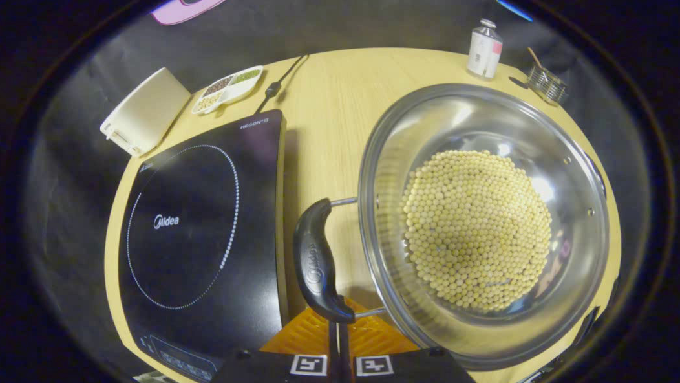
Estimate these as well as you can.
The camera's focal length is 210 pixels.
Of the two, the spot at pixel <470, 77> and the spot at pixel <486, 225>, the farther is the spot at pixel <470, 77>.
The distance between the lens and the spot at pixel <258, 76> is 34.8 centimeters.
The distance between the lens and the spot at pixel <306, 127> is 25.9 centimeters.
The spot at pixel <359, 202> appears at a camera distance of 12.8 centimeters.
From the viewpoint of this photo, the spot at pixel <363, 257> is 17.2 centimeters away.
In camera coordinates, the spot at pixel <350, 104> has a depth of 27.2 centimeters.
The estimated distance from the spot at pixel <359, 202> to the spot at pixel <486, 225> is 14.1 centimeters.
